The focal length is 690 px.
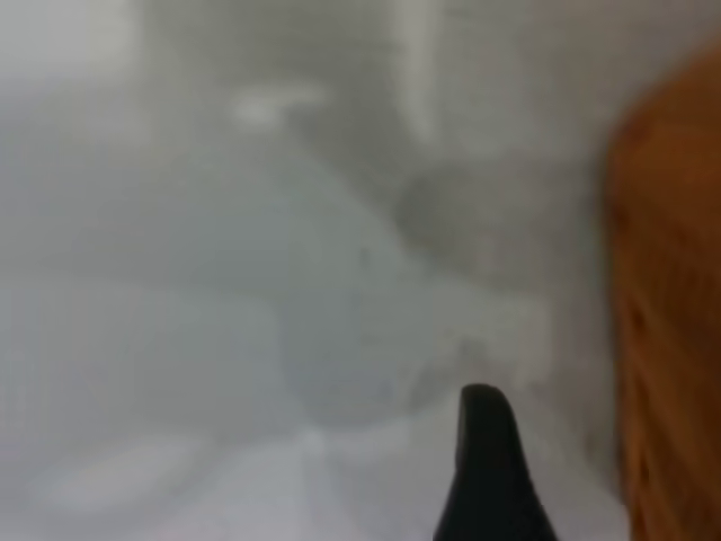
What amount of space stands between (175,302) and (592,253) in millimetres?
99

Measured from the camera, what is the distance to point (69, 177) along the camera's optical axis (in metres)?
0.13

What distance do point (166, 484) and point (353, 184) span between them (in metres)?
0.08

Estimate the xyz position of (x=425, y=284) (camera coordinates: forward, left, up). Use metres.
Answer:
(0.162, -0.013, -0.001)

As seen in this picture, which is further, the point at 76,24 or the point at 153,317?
the point at 153,317

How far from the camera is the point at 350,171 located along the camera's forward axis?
0.15m

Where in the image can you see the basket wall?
[670,316]

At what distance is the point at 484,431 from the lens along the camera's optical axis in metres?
0.11

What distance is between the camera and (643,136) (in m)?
0.15

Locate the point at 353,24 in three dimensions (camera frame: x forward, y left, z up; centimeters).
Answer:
(13.8, 0.3, 5.1)

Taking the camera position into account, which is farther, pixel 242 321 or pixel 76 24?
pixel 242 321

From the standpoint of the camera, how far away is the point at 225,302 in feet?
0.49

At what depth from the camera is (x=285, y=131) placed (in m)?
0.14

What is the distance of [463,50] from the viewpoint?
145 mm

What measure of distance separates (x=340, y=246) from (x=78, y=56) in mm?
63

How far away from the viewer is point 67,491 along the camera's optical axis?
155 millimetres

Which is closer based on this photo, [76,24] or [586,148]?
[76,24]

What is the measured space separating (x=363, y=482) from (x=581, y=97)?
4.22 inches
